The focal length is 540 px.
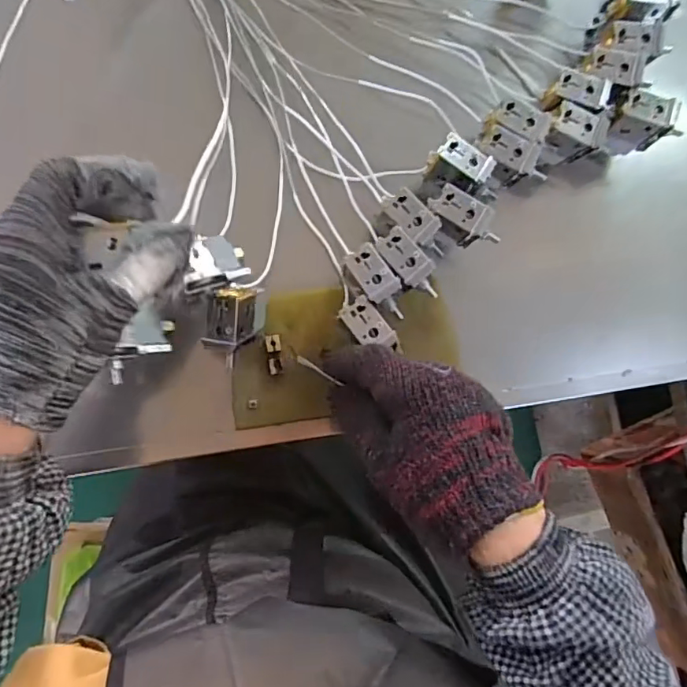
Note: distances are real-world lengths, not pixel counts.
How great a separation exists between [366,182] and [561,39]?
0.718ft

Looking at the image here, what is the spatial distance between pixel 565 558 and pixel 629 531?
39.8cm

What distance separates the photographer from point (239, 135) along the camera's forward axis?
0.41 m

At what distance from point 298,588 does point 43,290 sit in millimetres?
245

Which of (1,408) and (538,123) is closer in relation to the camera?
(1,408)

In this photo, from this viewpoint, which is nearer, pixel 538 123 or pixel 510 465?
pixel 510 465

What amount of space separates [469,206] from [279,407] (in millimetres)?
199

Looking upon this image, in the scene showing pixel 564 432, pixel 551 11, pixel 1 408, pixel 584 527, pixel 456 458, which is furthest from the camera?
pixel 564 432

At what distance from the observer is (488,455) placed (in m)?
0.30

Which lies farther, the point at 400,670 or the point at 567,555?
the point at 567,555

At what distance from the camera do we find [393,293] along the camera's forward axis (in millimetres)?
357

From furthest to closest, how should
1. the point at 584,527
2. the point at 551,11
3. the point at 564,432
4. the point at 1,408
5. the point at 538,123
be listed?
the point at 564,432 > the point at 584,527 > the point at 551,11 > the point at 538,123 > the point at 1,408

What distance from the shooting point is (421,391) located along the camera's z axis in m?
0.30

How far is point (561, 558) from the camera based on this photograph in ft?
0.95

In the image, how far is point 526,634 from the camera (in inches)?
10.69

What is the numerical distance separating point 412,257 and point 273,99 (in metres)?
0.17

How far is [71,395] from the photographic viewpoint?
0.844ft

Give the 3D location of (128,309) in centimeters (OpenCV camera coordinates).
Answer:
(-10.6, -1.7, 26.5)

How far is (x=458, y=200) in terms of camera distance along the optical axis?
1.225ft

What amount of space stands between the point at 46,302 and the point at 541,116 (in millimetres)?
343

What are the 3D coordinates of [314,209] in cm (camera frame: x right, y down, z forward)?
(-2.2, -10.4, 41.9)

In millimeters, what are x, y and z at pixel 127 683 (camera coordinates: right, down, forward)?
(-89, 140, 220)

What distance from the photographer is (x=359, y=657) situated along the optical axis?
0.26 meters
